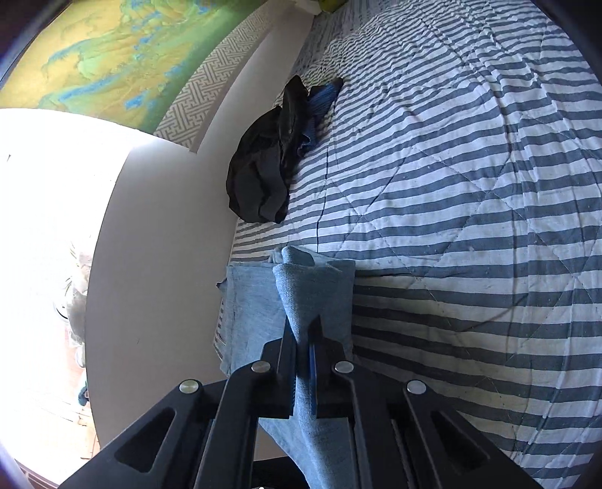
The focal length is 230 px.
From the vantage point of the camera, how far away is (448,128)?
7.15 inches

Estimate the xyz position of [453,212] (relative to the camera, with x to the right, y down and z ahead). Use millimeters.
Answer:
(136, -43, 172)

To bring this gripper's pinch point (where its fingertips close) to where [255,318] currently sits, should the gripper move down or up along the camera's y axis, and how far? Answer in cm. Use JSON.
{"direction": "down", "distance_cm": 6.2}

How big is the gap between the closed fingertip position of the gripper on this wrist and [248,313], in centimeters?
29.9

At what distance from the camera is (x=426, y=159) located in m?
0.20

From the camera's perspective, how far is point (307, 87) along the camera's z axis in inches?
21.21

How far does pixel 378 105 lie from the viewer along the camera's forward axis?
0.921 feet

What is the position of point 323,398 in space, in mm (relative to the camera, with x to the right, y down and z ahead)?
(7, 46, 68)

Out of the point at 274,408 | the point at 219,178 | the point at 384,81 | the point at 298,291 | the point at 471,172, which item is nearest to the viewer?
the point at 274,408

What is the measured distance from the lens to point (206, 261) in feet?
2.15

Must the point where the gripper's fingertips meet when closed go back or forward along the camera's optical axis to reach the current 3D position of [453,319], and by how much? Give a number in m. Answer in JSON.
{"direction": "forward", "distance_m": 0.025}

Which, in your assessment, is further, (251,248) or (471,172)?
(251,248)

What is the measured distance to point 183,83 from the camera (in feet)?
1.76

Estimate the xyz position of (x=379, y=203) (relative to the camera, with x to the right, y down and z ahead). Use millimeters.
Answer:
(88, -65, 248)

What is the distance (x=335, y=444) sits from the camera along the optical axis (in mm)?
113

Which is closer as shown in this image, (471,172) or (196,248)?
(471,172)

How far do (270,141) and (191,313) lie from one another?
20.64 inches

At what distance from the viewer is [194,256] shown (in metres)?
0.64

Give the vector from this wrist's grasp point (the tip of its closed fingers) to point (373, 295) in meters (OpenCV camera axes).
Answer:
(0.073, -0.001, 0.102)

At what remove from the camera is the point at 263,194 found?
50.2 centimetres

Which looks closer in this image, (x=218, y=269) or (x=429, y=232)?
(x=429, y=232)

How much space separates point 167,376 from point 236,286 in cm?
42.3

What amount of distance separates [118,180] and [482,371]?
82.5 centimetres

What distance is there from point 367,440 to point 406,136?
0.951ft

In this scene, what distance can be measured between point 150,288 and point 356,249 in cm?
58.1

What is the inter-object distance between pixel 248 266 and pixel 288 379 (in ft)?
1.18

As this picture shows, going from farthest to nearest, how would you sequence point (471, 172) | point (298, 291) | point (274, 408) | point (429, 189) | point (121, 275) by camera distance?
point (121, 275)
point (429, 189)
point (471, 172)
point (298, 291)
point (274, 408)
